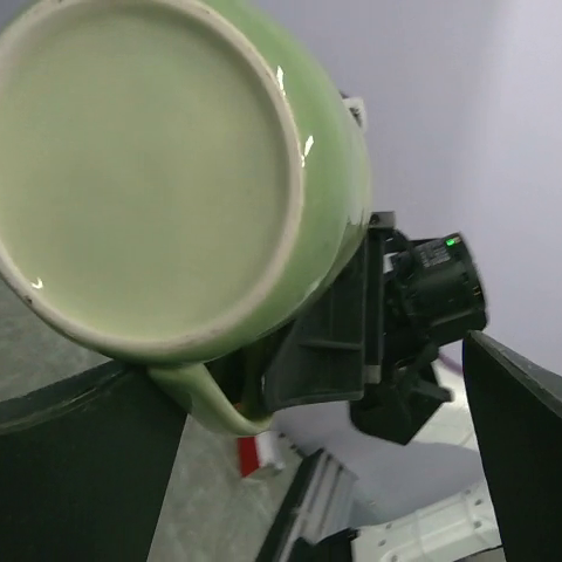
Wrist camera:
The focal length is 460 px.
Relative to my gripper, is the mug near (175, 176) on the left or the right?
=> left
